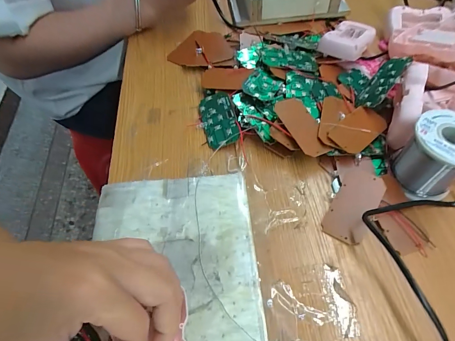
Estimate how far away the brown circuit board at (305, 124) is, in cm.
30.7
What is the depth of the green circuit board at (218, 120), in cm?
33.2
